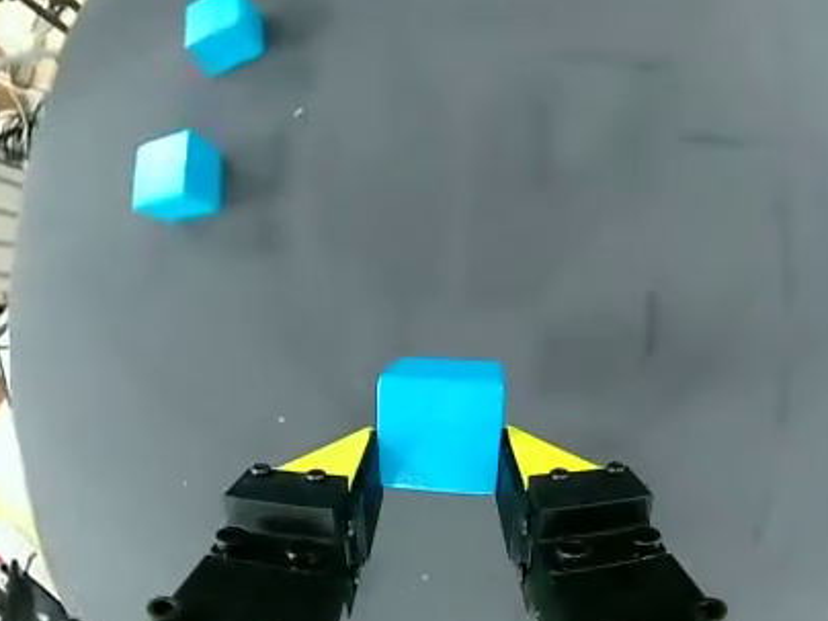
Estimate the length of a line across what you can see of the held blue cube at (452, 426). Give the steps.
Real size ≈ 2.9 cm
Endpoints: (375, 423), (502, 428)
Apparent size = √((502 - 375)² + (428 - 423)²) = 127 px
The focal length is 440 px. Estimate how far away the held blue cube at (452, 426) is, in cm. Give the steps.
Depth = focal length · real size / apparent size = 440 · 2.9 / 127 = 10.0 cm
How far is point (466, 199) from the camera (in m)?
0.172
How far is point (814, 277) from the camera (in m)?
0.165
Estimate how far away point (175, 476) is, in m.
0.165
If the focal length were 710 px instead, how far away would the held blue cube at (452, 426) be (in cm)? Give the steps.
Depth = focal length · real size / apparent size = 710 · 2.9 / 127 = 16.2 cm
